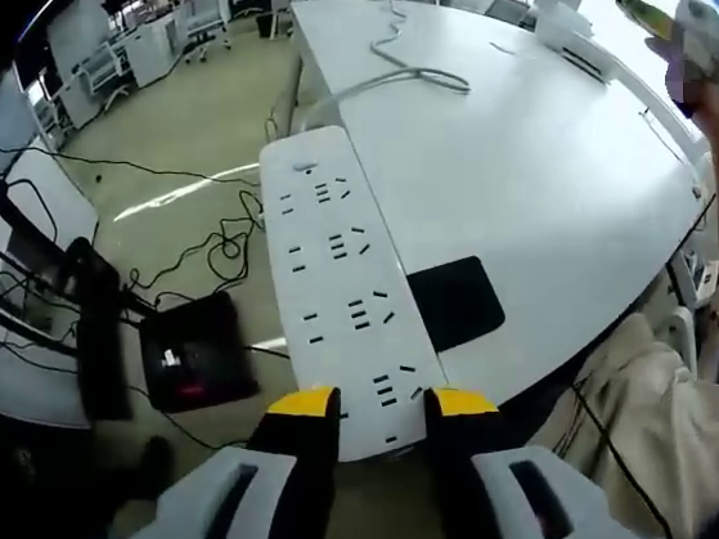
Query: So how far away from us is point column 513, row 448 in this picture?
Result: The distance from the camera to point column 513, row 448 comes out to 5.4 cm.
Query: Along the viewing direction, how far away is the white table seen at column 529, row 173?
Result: The white table seen at column 529, row 173 sits 21.7 cm from the camera.
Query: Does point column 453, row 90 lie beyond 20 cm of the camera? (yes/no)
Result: yes
